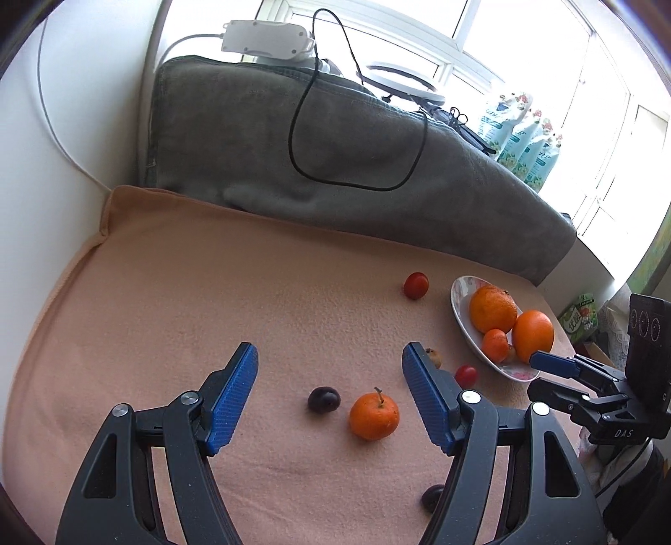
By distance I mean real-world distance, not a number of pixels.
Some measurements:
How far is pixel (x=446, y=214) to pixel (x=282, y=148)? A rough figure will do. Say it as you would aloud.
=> twenty-three centimetres
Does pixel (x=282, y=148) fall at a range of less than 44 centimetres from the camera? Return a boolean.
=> true
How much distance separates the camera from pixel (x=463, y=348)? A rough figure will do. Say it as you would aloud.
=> twenty-seven centimetres
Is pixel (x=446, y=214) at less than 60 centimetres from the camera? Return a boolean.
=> true
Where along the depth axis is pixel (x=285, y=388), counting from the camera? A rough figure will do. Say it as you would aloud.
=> eighteen centimetres
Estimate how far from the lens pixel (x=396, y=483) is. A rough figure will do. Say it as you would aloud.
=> fourteen centimetres
